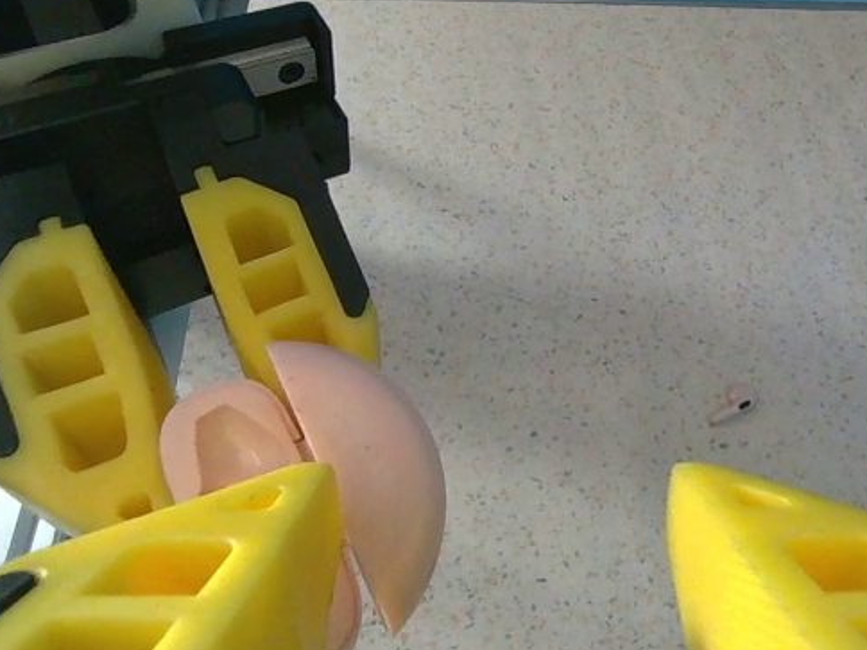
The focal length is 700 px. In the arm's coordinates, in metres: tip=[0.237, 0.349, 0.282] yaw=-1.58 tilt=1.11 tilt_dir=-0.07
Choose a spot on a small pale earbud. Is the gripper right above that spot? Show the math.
Small pale earbud: at (738, 400)
Spot straight below the gripper: below the picture
Error right in the picture ~ 0.166 m
Error up in the picture ~ 0.137 m
Picture right, in the arm's axes = (cos(yaw), sin(yaw)) = (cos(-1.58), sin(-1.58)) = (-0.009, -1.000)
Picture up, in the arm's axes = (-sin(yaw), cos(yaw)) = (1.000, -0.009)
Move = error right * picture right + error up * picture up = 0.166 * (-0.009, -1.000) + 0.137 * (1.000, -0.009) = (0.136, -0.167) m
Goal = tip + move = (0.237, 0.349) + (0.136, -0.167) = (0.373, 0.182) m
Length of the move = sqrt(0.136**2 + (-0.167)**2) = 0.215 m
Lined up (within 0.02 m)? 0.215 >= 0.02, so no
